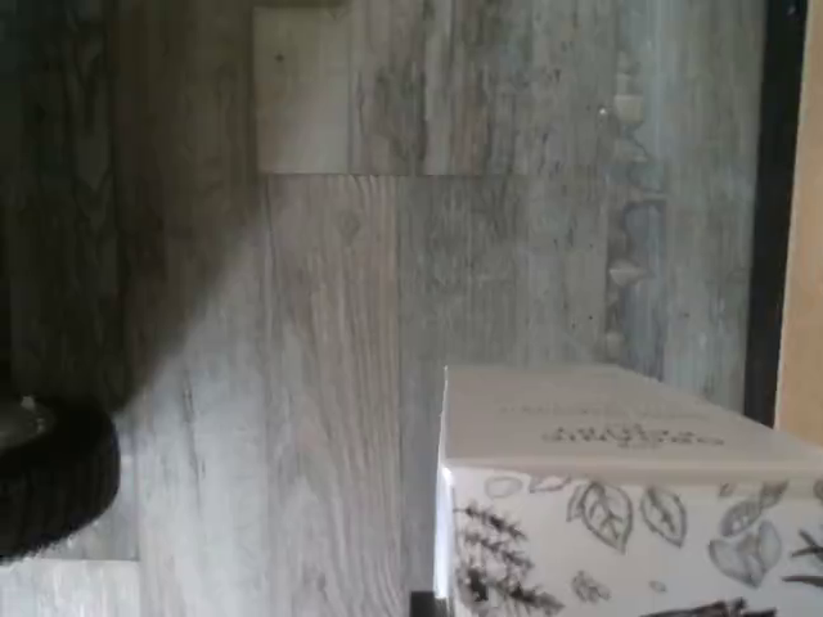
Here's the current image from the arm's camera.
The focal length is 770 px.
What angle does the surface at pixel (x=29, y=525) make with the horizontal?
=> around 80°
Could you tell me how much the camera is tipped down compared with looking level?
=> around 81°
